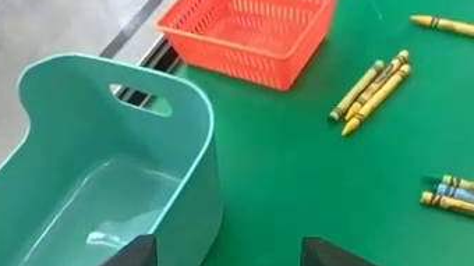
> If a pan meant to centre the teal bin at 106,178 went the right way but far too far, which edge of the view would the teal bin at 106,178 drift toward, left or right?
Right.
> If one arm comes in from the left edge of the photo and another from the right, which arm is nearer to the teal bin at 106,178, right or left?
Left.
